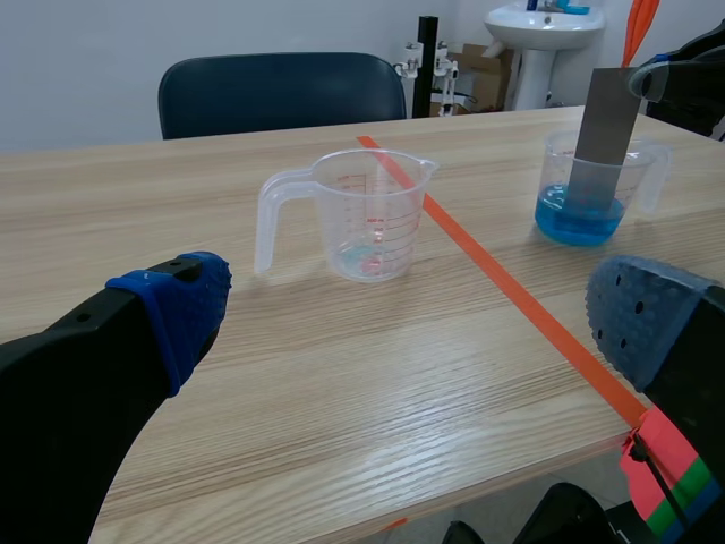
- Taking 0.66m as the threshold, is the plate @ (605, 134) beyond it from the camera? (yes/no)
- No.
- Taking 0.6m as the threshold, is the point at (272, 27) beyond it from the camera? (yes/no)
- Yes.
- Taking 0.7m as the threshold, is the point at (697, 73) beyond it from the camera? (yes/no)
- No.
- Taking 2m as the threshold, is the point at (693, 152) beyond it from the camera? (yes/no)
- No.
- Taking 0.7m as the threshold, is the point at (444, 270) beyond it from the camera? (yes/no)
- No.
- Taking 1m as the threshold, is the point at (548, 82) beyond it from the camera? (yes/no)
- Yes.
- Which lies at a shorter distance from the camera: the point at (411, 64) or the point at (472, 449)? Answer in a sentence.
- Looking at the point at (411, 64) and the point at (472, 449), the camera sits closer to the point at (472, 449).
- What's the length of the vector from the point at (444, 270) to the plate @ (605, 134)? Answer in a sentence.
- As the crow flies, the point at (444, 270) to the plate @ (605, 134) is 0.180m.
